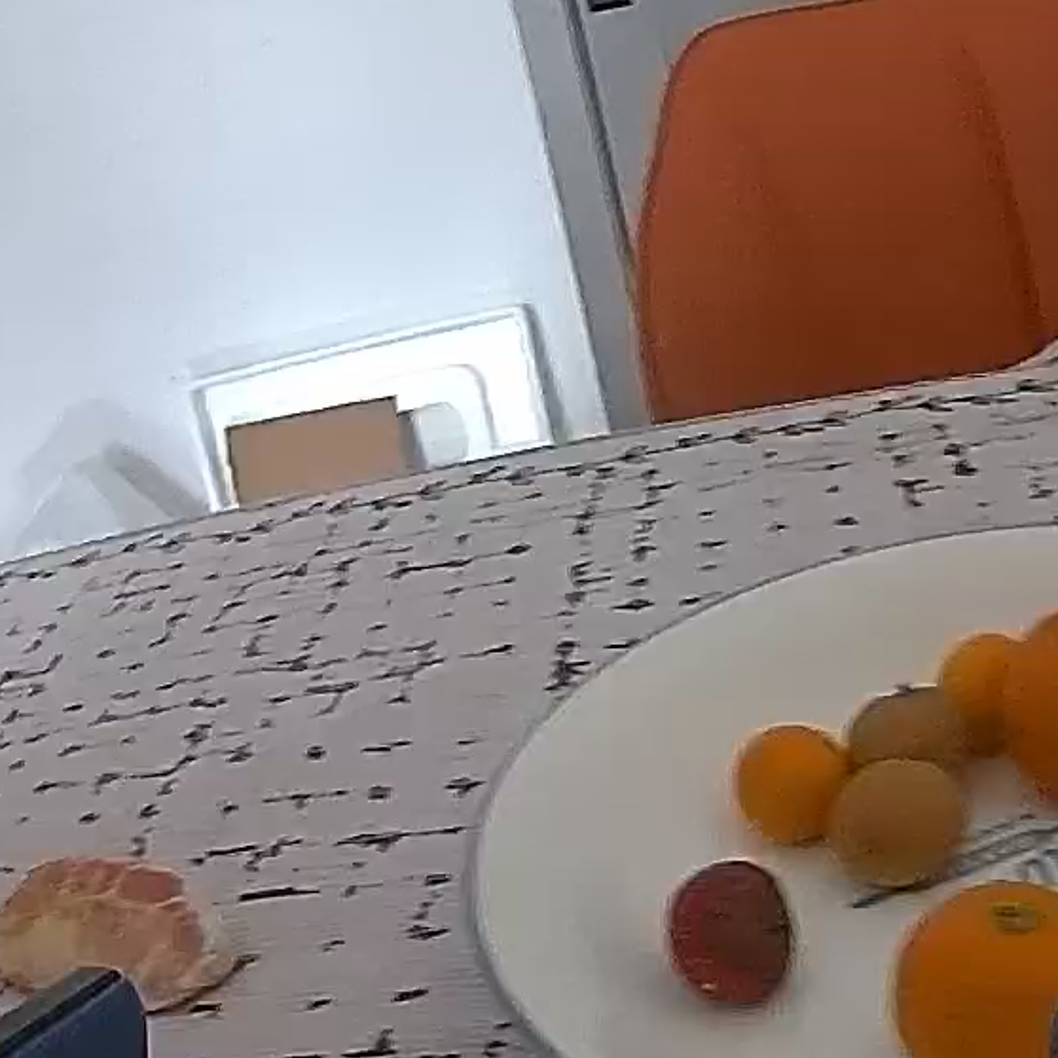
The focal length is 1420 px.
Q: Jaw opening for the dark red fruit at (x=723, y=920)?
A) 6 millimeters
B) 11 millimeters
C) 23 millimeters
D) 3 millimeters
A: C)
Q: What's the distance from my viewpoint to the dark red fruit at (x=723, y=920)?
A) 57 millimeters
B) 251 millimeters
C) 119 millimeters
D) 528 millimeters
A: B)
